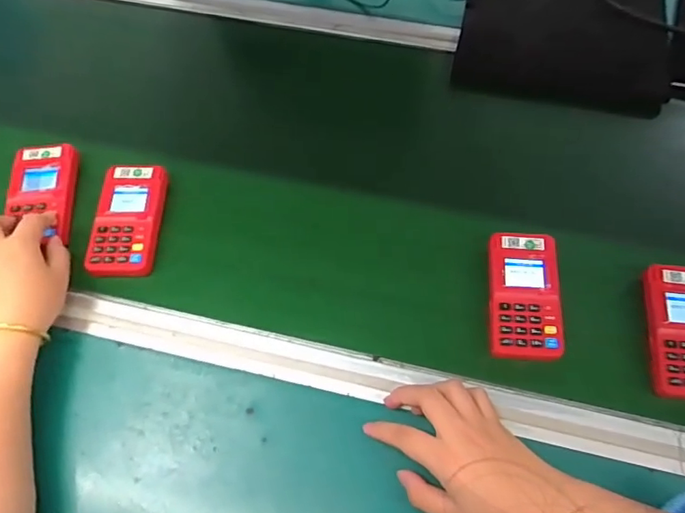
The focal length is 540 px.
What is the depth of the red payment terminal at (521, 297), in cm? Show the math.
Endpoints: (528, 233), (528, 360)
Physical size ~ 12.0 cm
Size in pixels = 360 - 233 = 127 px
Depth = focal length * physical size / size in pixels = 540 * 12.0 / 127 = 51.0 cm
